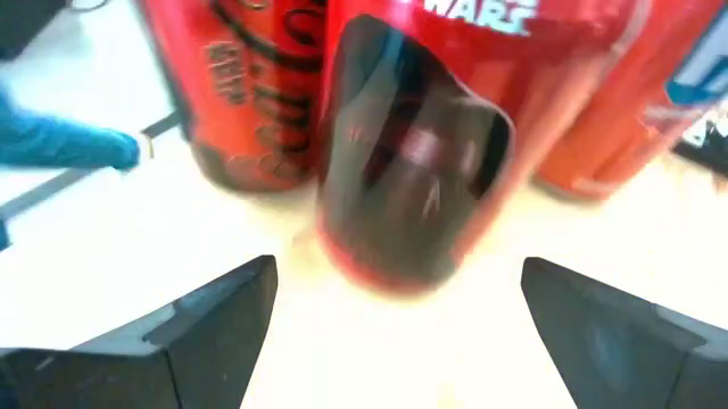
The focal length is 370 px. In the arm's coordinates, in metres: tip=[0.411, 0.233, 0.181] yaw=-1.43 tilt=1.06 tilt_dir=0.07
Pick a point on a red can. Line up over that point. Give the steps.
Red can: at (463, 77)
Going straight down, the gripper lands at: (383, 320)
Gap right in the image ≈ 0.003 m
Gap up in the image ≈ 0.014 m
Image right, in the arm's axes = (cos(yaw), sin(yaw)) = (cos(-1.43), sin(-1.43)) = (0.140, -0.990)
Image up, in the arm's axes = (-sin(yaw), cos(yaw)) = (0.990, 0.140)
Move = gap right · image right + gap up · image up = 0.003 · (0.140, -0.990) + 0.014 · (0.990, 0.140) = (0.014, -0.001) m
New position = tip + move = (0.411, 0.233) + (0.014, -0.001) = (0.425, 0.232) m
Length of the move = √(0.014² + (-0.001)²) = 0.014 m
Already lined up (within 0.02 m)? 0.014 < 0.02, so yes
